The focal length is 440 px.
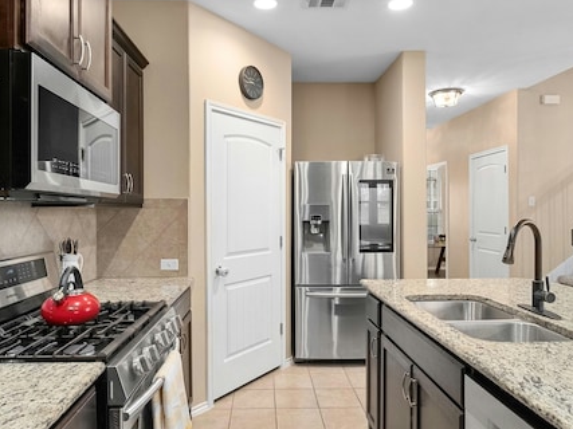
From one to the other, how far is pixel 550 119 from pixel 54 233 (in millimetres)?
5356

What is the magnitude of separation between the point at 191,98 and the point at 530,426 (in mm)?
2550

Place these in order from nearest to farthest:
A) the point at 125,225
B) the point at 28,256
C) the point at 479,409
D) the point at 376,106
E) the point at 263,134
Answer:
the point at 479,409
the point at 28,256
the point at 125,225
the point at 263,134
the point at 376,106

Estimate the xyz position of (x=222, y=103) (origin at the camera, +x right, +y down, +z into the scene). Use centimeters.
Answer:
(-46, -79, 316)

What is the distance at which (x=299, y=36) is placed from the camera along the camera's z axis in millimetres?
3589

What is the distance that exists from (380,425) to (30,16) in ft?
7.57

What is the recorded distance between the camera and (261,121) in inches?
138

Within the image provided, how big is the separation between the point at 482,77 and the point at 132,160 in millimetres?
3784

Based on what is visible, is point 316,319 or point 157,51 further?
point 316,319

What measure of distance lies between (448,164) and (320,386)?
15.6ft

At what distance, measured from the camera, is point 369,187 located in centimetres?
393

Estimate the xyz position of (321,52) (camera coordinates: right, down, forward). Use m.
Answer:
(0.30, -1.42, 3.95)

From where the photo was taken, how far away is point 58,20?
1.55 metres

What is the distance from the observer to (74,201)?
1911 mm

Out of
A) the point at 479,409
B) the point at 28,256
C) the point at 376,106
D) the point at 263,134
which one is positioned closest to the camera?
the point at 479,409

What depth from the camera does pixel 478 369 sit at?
1.21 metres

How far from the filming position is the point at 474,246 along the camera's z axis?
20.1ft

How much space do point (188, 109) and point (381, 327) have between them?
5.94ft

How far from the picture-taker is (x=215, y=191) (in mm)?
3060

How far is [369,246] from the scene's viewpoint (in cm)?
392

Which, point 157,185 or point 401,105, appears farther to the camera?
point 401,105

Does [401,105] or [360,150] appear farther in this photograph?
[360,150]

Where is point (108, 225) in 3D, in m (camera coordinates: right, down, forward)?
(-1.16, 0.07, 2.83)
